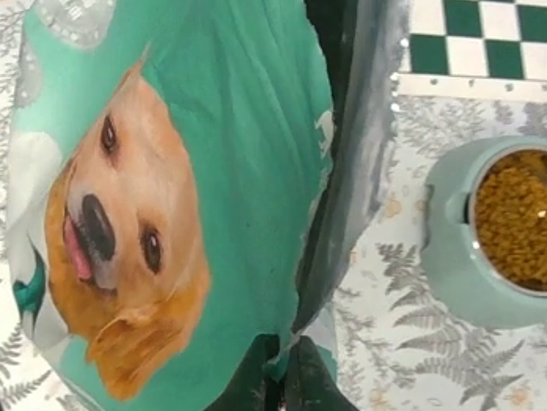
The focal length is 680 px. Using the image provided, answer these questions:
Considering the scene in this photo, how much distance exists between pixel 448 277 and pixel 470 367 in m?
0.076

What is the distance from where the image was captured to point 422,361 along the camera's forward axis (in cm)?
52.3

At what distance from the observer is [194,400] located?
170mm

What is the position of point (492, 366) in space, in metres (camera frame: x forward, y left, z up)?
(0.535, -0.177, -0.129)

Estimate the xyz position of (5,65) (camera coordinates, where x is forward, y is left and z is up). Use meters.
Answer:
(0.509, 0.196, 0.101)

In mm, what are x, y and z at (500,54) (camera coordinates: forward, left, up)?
(611, -202, 133)

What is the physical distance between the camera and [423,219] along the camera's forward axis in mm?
553

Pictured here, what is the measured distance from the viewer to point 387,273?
534 millimetres

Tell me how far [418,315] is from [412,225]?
73mm

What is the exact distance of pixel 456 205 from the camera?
1.698 ft

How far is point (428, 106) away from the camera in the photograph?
0.581 meters

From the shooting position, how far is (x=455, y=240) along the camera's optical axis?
0.510m

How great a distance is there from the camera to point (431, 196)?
0.542m

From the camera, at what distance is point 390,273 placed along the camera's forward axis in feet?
1.756
